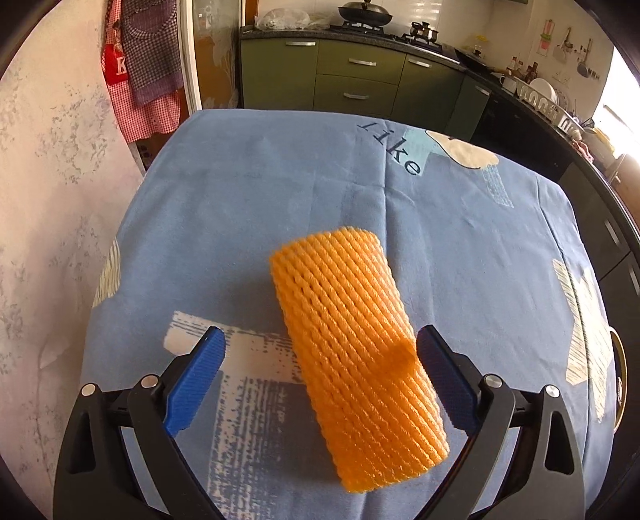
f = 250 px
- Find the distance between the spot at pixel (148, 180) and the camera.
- The spot at pixel (148, 180) sits about 19.5 centimeters away.
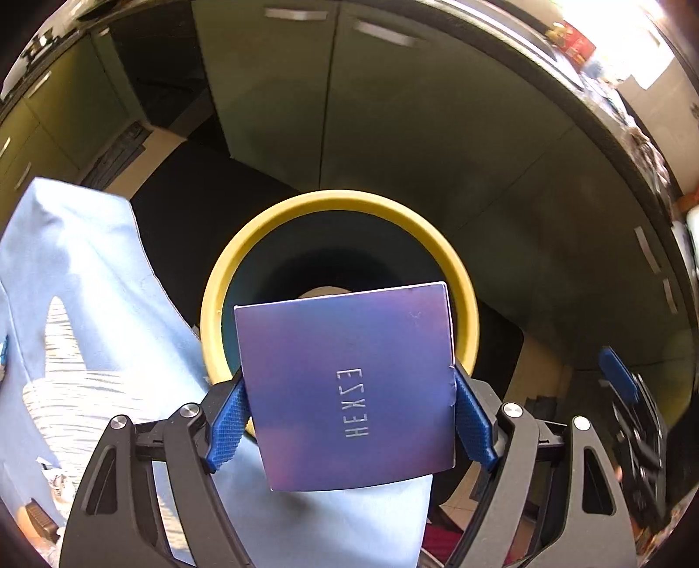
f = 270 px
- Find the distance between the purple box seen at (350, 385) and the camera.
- The purple box seen at (350, 385) sits about 8.9 centimeters away.
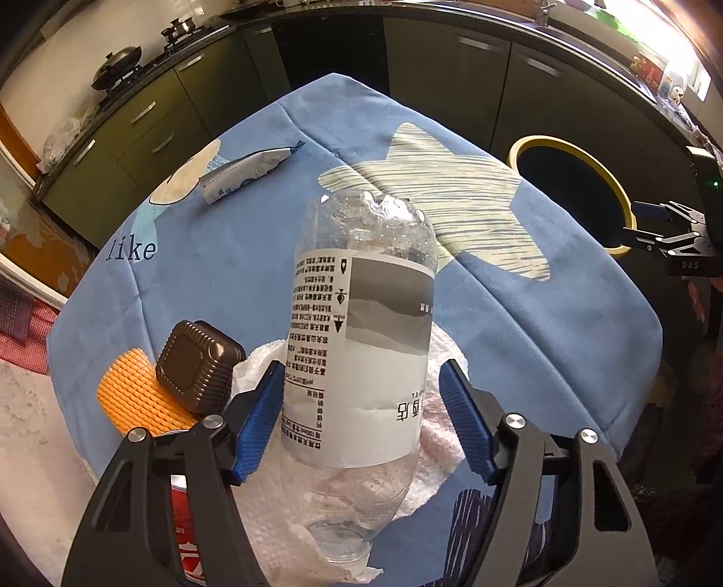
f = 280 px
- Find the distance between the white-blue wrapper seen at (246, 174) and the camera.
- The white-blue wrapper seen at (246, 174) sits about 26.0 centimeters away.
